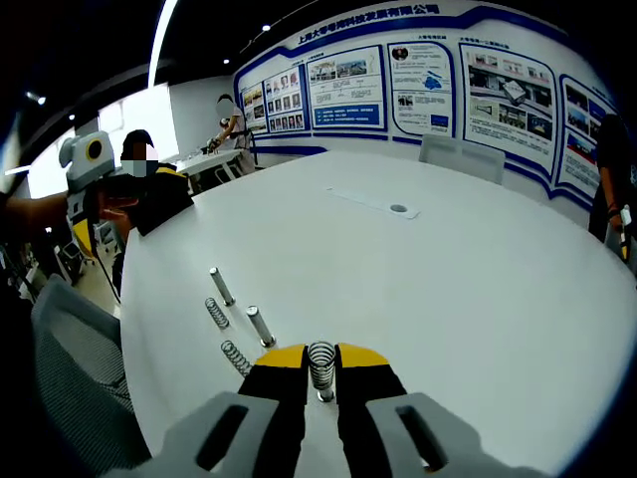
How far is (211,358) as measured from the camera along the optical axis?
191 millimetres

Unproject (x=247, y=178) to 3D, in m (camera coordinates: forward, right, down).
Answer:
(0.808, -0.312, -0.283)

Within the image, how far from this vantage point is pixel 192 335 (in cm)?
21.5

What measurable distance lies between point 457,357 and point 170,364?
328mm

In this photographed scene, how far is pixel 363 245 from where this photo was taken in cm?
34.9

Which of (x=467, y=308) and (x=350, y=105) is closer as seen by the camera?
(x=467, y=308)

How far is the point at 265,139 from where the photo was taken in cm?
361.0

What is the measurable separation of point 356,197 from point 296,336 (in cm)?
39.5

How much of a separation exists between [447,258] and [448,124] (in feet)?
6.264

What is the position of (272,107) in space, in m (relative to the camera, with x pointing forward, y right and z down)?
(2.999, -0.866, -2.422)

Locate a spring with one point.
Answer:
[320,364]

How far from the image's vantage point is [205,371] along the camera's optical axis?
0.175 meters

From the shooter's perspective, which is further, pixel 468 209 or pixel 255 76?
pixel 255 76

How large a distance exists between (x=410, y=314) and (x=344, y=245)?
6.57 inches

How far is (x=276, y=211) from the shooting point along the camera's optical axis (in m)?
0.490

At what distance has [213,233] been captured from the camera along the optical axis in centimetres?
43.3

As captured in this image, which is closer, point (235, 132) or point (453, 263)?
point (453, 263)

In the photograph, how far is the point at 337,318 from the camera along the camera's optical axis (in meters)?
0.234
